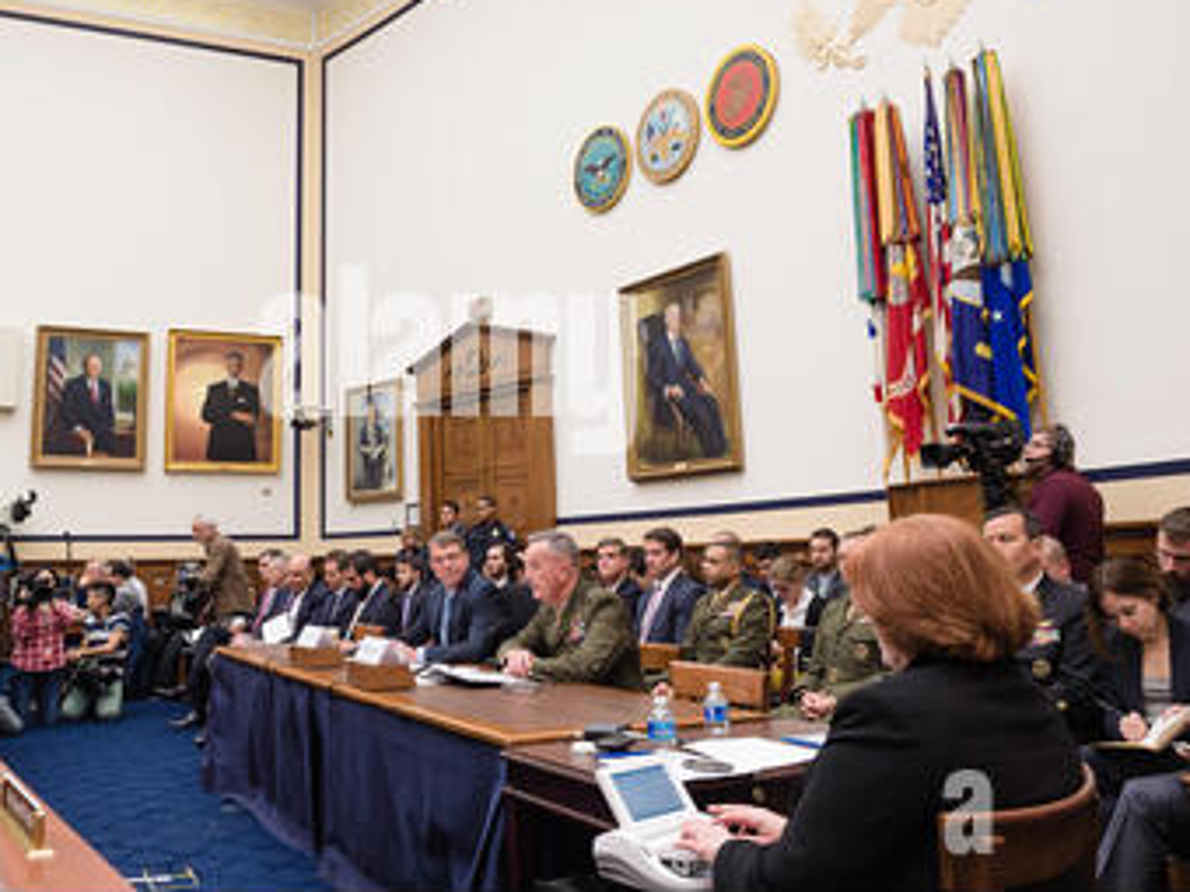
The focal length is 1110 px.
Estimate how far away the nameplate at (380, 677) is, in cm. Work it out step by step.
Endpoints: (346, 676), (415, 680)
Actual size: about 26.4 cm
Size in pixels = sqrt((415 - 346)^2 + (680 - 676)^2) = 69 px
Distance from the camera = focal length * actual size / size in pixels = 1110 * 26.4 / 69 = 424.7 cm
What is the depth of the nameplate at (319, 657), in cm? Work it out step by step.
Endpoints: (289, 657), (344, 657)
Actual size: about 25.9 cm
Size in pixels = 344 - 289 = 55 px
Distance from the camera = focal length * actual size / size in pixels = 1110 * 25.9 / 55 = 522.7 cm
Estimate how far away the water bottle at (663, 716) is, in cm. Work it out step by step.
Endpoints: (661, 693), (661, 745)
Actual size: about 13.9 cm
Size in pixels = 745 - 693 = 52 px
Distance from the camera = focal length * actual size / size in pixels = 1110 * 13.9 / 52 = 296.7 cm
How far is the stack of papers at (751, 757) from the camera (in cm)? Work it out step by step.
Endpoints: (686, 749), (816, 749)
Actual size: about 32.2 cm
Size in pixels = 816 - 686 = 130 px
Distance from the camera = focal length * actual size / size in pixels = 1110 * 32.2 / 130 = 274.9 cm
